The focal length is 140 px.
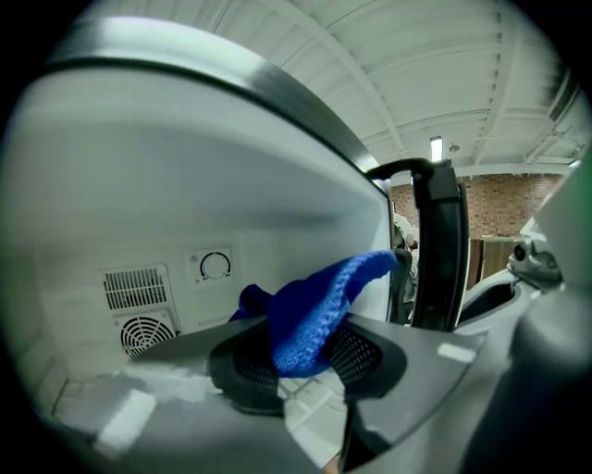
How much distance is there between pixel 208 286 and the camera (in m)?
0.180

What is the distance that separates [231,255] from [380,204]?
20.9 centimetres

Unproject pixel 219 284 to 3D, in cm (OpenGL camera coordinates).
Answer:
(-12.5, -6.8, -19.2)

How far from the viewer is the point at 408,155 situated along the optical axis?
2208mm

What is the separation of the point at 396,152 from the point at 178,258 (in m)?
3.436

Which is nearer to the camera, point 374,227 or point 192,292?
point 374,227

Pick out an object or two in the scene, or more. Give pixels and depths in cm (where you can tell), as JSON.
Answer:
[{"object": "round dial", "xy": [215, 266], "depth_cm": 18.9}, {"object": "cloth", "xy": [319, 310]}]

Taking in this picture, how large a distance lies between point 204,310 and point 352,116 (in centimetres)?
252.1

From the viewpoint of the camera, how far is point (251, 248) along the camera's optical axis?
0.675 ft

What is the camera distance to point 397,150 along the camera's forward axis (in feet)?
7.044

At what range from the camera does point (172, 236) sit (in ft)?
0.481

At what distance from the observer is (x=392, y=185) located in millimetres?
3032

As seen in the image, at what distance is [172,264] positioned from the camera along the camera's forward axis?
0.148 meters

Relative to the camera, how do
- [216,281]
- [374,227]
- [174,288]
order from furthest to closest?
[216,281]
[174,288]
[374,227]

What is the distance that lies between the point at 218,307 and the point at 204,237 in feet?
0.361

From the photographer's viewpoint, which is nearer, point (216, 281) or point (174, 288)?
point (174, 288)

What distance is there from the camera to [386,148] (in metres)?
2.164

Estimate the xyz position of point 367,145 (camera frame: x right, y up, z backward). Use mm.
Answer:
(1264, 1801, -2194)
